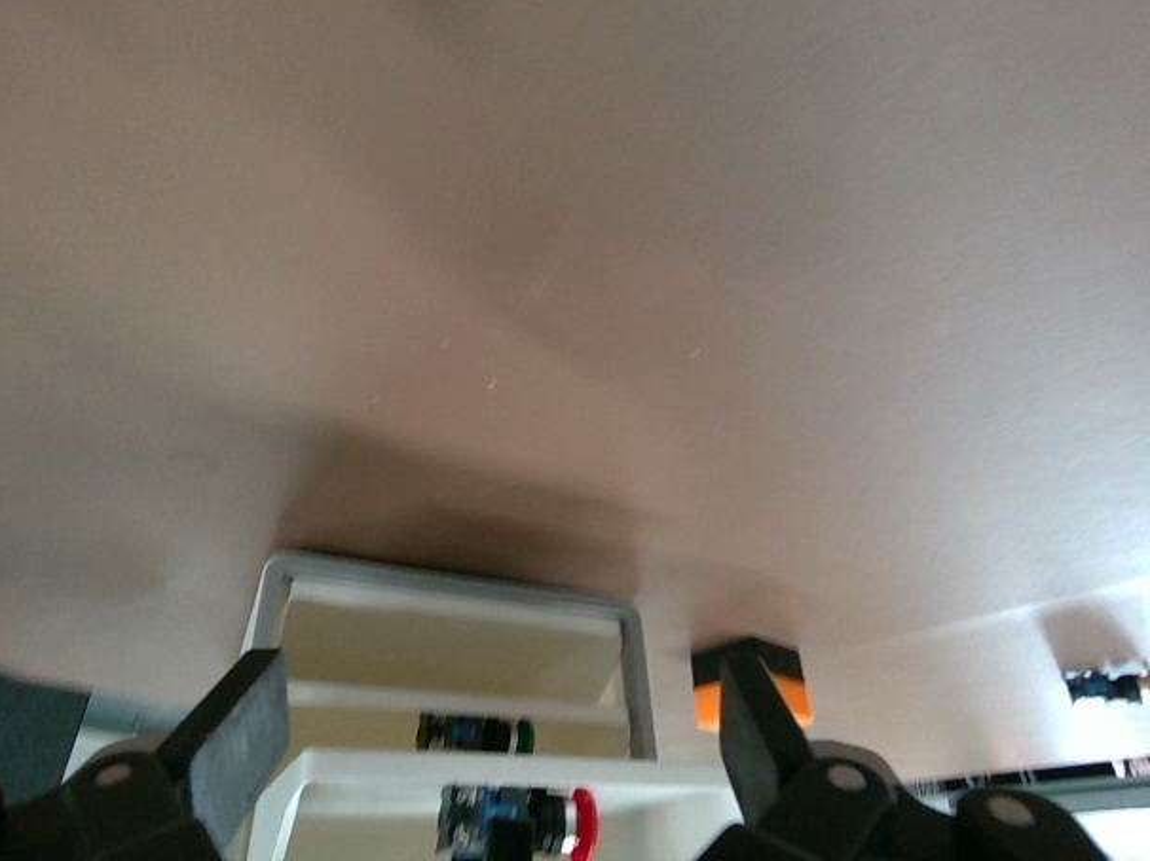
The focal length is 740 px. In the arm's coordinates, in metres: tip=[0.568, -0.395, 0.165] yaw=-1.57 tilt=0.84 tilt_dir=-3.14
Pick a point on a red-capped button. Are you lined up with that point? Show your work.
Red-capped button: pixel (515, 822)
Going straight down, the gripper lands at: (510, 208)
Gap right in the picture ≈ -0.011 m
Gap up in the picture ≈ -0.242 m
Picture right, in the arm's axes = (cos(yaw), sin(yaw)) = (cos(-1.57), sin(-1.57)) = (0.001, -1.000)
Picture up, in the arm's axes = (-sin(yaw), cos(yaw)) = (1.000, 0.001)
Move = gap right × picture right + gap up × picture up = -0.011 × (0.001, -1.000) + (-0.242) × (1.000, 0.001) = (-0.242, 0.011) m
Target = tip + move = (0.568, -0.395) + (-0.242, 0.011) = (0.326, -0.384) m
Length of the move = √((-0.242)² + 0.011²) = 0.242 m
Lined up (within 0.02 m)? 0.242 ≥ 0.02, so no
